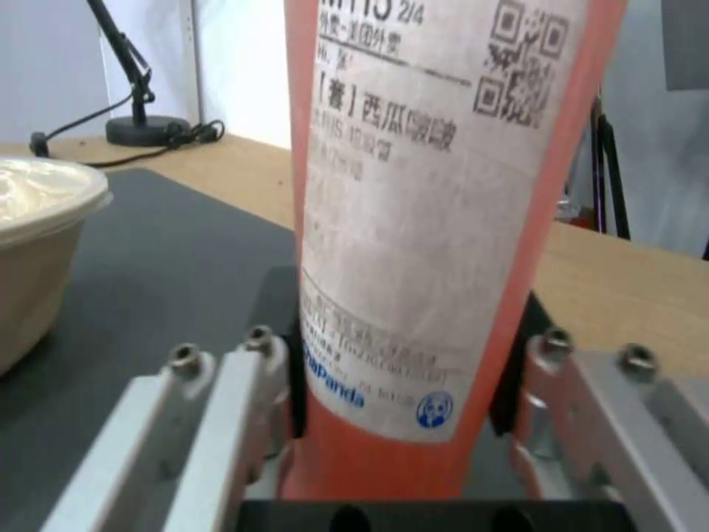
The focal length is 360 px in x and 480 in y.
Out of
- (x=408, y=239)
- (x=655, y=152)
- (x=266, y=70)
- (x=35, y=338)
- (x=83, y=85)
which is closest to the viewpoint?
(x=408, y=239)

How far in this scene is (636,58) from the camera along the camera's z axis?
2.03m

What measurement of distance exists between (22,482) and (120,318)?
0.10 meters

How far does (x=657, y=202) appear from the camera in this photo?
82.91 inches

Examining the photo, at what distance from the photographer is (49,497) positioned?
14.2 cm

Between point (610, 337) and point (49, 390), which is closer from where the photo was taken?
point (49, 390)

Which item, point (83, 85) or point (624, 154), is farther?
point (624, 154)

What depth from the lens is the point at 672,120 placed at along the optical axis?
1994mm

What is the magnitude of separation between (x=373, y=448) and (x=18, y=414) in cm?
18.6

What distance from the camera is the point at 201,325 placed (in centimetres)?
23.4

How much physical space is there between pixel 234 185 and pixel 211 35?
0.45 metres

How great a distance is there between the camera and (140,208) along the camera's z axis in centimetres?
38.9

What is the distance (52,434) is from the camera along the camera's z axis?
0.16m

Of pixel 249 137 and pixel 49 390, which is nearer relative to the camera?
pixel 49 390

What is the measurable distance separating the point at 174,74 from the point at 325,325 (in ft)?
3.06

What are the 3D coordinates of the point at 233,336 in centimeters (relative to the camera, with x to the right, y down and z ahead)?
(-7.6, 3.4, 22.6)

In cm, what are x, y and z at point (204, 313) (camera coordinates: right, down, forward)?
(-10.3, 2.5, 24.4)

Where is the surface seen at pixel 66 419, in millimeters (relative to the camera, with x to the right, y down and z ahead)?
(-139, 56, 170)

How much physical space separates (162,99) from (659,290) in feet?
3.23

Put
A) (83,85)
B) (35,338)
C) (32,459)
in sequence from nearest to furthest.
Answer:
(32,459)
(35,338)
(83,85)

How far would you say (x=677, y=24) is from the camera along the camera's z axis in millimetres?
1253

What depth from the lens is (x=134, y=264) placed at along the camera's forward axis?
289 millimetres

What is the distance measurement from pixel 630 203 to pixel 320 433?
2.72 meters
